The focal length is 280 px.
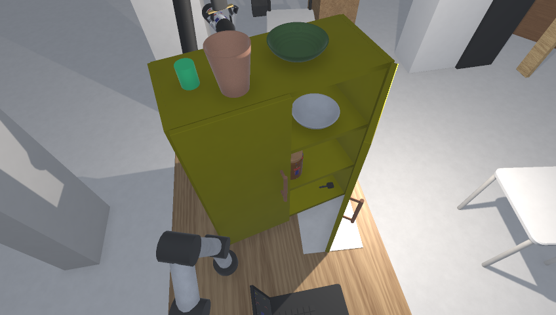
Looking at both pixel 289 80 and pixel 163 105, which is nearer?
pixel 163 105

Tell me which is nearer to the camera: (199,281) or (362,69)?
(362,69)

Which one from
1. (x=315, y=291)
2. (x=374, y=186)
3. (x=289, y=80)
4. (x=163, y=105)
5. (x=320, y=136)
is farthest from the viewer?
(x=374, y=186)

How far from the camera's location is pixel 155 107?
2.60 meters

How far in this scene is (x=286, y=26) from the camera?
68.0cm

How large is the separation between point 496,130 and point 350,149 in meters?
2.12

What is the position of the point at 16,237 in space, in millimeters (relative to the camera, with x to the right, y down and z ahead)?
(-1243, 378, 1351)

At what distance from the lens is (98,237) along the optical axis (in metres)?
1.82

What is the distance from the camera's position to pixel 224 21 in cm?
119.4

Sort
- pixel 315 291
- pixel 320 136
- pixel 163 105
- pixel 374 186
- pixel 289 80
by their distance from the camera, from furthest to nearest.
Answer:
pixel 374 186 > pixel 315 291 > pixel 320 136 > pixel 289 80 > pixel 163 105

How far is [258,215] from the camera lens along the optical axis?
3.078 ft

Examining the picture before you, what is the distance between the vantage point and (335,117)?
79.4cm

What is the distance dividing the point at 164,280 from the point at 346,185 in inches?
51.73

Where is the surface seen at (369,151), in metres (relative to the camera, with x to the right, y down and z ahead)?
(0.727, -0.049, 2.263)

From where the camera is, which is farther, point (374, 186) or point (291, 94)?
point (374, 186)

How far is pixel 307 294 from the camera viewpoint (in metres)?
0.92

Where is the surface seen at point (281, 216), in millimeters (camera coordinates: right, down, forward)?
(13, 210, 1020)

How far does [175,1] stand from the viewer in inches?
34.25

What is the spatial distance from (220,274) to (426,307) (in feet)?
4.27

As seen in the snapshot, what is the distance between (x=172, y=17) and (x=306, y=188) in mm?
1387

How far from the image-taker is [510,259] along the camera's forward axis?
5.760 feet

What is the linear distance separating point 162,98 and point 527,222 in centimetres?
174.9

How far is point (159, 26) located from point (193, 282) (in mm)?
1705
